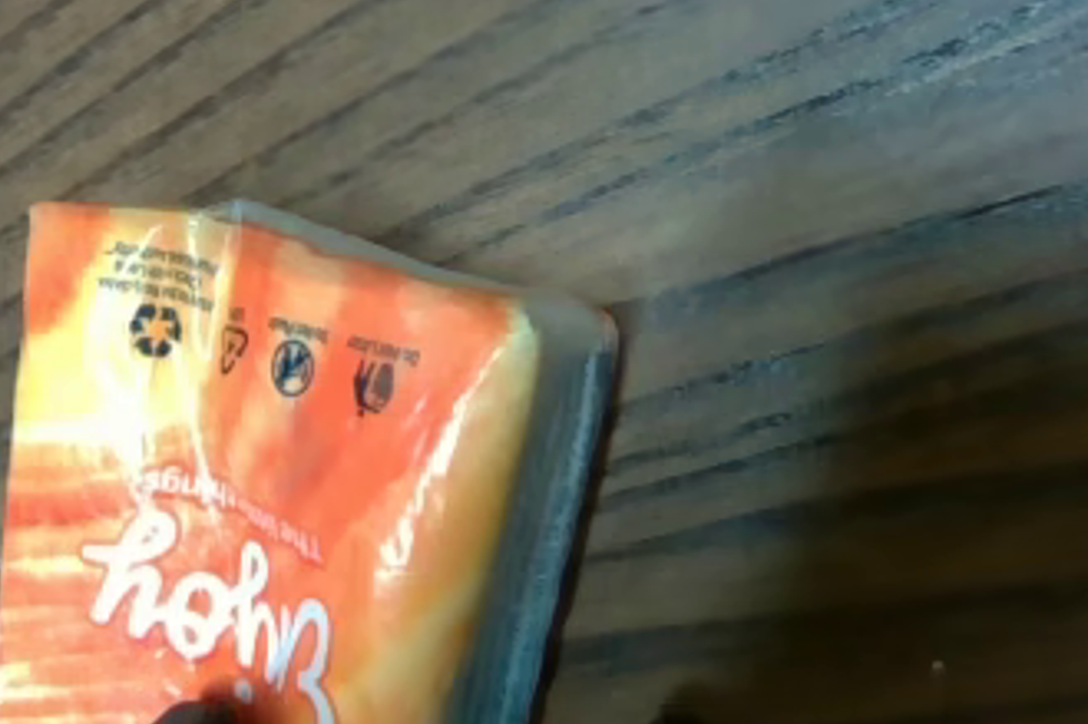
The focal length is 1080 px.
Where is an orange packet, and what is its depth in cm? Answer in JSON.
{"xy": [309, 408], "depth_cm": 8.5}
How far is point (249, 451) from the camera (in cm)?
8.8
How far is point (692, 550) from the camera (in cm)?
9.9
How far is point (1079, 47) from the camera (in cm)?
8.5
